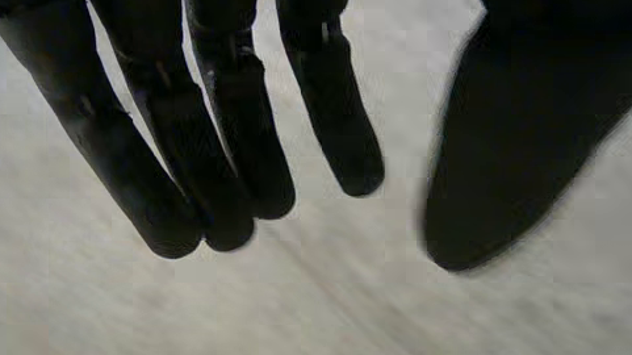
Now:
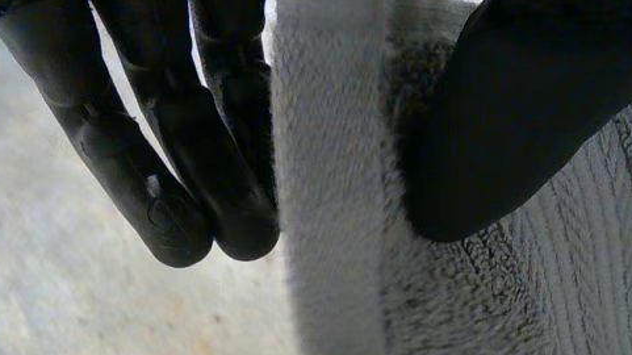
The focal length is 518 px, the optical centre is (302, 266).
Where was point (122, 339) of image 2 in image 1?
out of view
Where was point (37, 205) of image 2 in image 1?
out of view
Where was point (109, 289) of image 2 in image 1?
out of view
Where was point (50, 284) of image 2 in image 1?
out of view
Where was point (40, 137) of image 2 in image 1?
out of view
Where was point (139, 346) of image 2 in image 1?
out of view
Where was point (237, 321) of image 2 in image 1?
out of view
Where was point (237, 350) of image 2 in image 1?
out of view
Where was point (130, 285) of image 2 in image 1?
out of view
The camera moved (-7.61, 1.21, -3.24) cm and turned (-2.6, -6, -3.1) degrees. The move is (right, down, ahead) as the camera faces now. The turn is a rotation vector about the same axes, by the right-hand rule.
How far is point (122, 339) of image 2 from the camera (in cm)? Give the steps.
Same point in image 1: out of view, so can't triangulate
Estimated depth ≈ 66.7 cm
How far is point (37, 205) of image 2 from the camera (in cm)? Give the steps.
Same point in image 1: out of view, so can't triangulate
Estimated depth ≈ 76.5 cm
